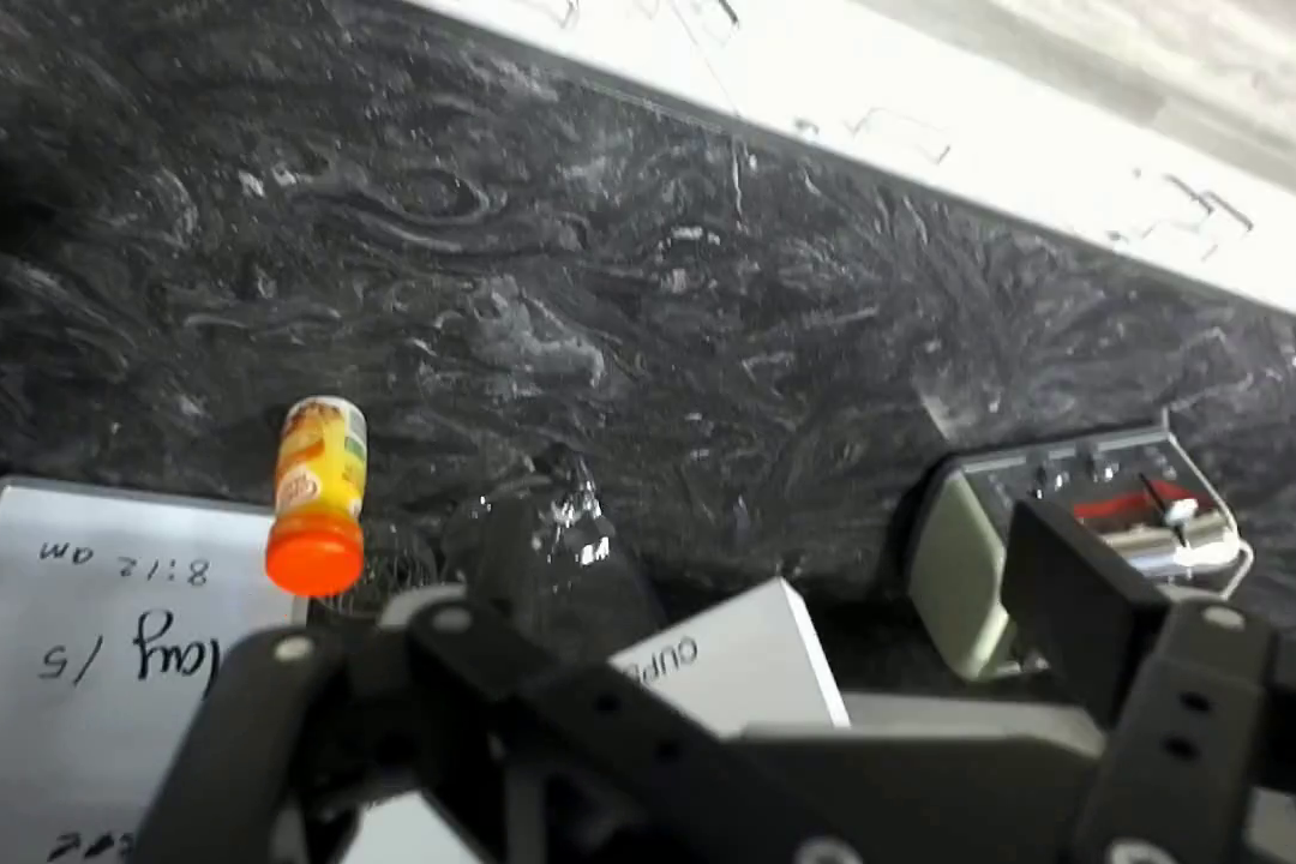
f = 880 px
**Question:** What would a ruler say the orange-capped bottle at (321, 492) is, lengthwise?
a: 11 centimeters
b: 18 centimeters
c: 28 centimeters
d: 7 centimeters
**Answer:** b

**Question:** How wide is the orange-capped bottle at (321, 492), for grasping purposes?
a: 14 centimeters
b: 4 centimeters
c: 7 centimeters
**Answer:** c

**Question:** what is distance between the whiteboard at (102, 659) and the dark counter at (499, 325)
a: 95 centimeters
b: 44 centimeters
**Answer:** b

